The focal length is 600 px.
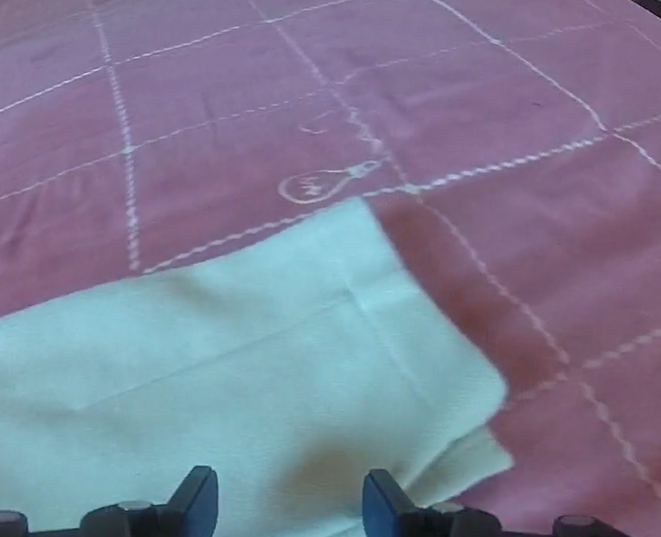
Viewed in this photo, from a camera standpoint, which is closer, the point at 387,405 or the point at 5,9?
the point at 387,405

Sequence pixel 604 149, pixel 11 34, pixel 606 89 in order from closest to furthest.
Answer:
pixel 604 149 → pixel 606 89 → pixel 11 34

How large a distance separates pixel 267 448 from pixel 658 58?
17.58 inches

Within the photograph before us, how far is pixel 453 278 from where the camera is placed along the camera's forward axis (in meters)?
0.263

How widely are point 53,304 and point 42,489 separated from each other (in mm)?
94

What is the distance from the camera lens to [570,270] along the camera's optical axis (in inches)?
10.19

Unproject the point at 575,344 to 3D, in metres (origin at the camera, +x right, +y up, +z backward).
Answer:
(0.098, -0.028, -0.224)

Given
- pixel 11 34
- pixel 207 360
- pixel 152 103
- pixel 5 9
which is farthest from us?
pixel 5 9

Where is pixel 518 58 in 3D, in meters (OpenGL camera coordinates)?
(0.146, 0.164, -0.429)

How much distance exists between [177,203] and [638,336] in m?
0.251

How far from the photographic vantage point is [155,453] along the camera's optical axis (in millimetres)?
197

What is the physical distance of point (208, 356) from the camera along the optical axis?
8.76 inches

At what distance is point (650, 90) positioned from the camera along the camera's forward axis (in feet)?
1.269

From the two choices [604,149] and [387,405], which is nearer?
[387,405]

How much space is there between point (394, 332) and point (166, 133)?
264mm

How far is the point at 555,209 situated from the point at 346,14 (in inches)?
12.68

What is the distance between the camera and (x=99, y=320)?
0.245 meters

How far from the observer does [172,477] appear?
0.621 ft

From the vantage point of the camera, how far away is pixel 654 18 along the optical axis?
1.626 feet

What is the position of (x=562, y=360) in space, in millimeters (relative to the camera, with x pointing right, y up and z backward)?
(91, -34, -220)

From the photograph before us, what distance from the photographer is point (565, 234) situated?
0.279 metres

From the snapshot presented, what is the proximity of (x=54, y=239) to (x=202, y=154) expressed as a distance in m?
0.108

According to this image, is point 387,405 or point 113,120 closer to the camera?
point 387,405
